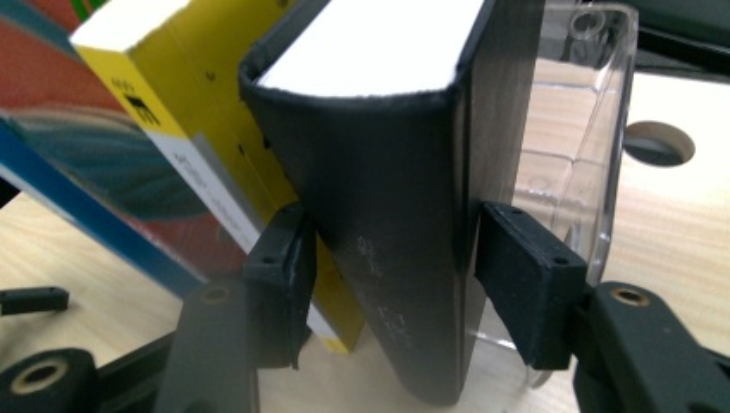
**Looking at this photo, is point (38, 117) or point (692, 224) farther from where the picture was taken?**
My answer is point (692, 224).

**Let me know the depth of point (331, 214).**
7.6 centimetres, roughly.

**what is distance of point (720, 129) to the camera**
It's about 29.1 centimetres away.

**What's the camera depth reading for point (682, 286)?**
The camera is 23.2 centimetres from point (682, 286).

